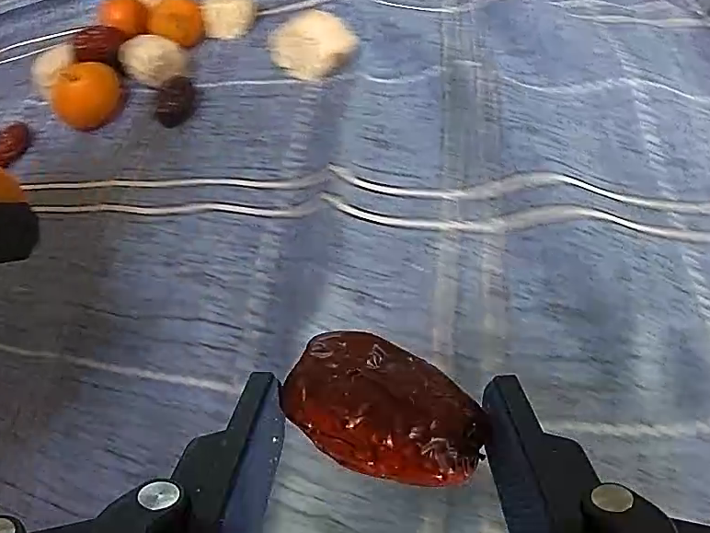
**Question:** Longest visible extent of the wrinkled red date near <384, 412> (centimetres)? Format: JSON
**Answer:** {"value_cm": 4.3}

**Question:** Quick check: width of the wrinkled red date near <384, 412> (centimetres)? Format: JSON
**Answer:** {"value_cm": 2.6}

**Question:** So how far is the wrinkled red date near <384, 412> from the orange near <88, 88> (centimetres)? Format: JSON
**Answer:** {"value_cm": 23.4}

